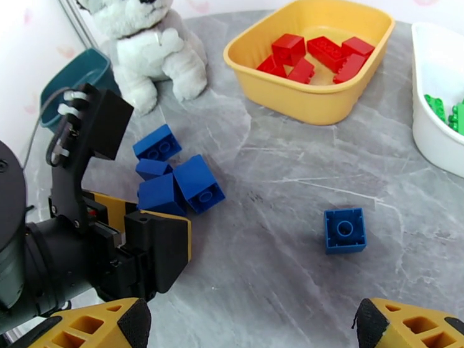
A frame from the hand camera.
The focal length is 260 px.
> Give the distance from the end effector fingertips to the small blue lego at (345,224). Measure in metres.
0.13 metres.
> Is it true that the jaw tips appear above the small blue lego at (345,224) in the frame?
No.
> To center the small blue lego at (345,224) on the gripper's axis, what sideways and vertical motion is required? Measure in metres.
0.07 metres to the right; 0.03 metres down.
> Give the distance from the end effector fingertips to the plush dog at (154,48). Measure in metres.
0.30 metres.
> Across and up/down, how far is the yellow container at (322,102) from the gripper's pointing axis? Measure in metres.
0.06 metres to the right; 0.05 metres up.
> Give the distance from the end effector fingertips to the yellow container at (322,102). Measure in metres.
0.20 metres.
